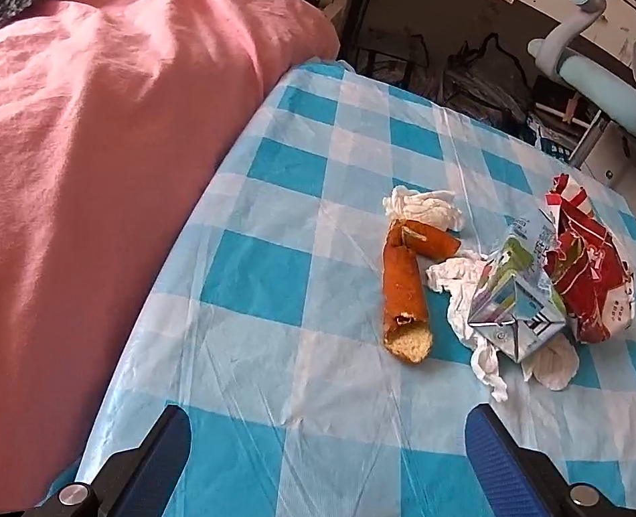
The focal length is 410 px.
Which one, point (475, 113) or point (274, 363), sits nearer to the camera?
point (274, 363)

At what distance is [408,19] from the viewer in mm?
1384

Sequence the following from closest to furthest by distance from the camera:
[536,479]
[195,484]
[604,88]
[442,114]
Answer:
[536,479] → [195,484] → [442,114] → [604,88]

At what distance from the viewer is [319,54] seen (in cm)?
52.6

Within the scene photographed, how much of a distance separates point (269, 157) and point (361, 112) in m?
0.144

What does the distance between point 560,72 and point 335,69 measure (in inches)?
20.44

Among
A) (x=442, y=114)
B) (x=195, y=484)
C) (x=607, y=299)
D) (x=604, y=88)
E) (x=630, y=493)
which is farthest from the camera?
(x=604, y=88)

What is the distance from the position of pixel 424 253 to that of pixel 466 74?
1318 mm

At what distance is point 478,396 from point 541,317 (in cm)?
5.7

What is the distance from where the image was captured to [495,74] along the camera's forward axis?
1.355 m

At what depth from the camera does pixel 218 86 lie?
334 mm

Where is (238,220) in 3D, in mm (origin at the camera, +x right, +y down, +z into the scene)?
(-49, -24, 253)

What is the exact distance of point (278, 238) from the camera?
0.252 meters

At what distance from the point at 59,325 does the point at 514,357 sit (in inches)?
9.61

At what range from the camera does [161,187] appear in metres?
0.252

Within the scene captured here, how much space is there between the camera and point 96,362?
17.9cm

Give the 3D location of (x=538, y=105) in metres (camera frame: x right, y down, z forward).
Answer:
(0.830, -0.606, 1.341)

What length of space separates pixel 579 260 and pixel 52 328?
0.912 ft

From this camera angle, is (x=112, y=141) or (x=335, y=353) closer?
(x=335, y=353)

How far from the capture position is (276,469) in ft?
0.513

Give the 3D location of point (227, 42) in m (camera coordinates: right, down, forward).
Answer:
(-0.096, -0.232, 0.390)

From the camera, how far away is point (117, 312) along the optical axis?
0.652ft

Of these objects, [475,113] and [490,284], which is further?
[475,113]
